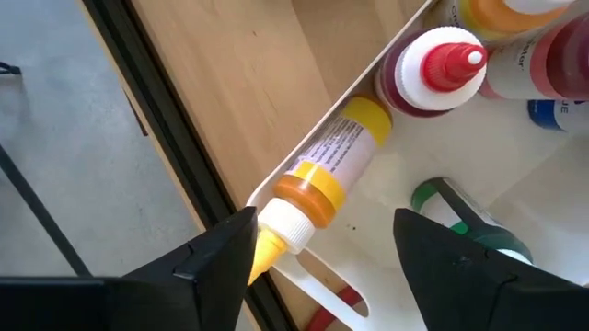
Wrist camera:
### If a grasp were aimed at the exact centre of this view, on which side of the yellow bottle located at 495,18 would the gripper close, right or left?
left

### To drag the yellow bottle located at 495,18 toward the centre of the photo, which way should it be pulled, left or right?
left

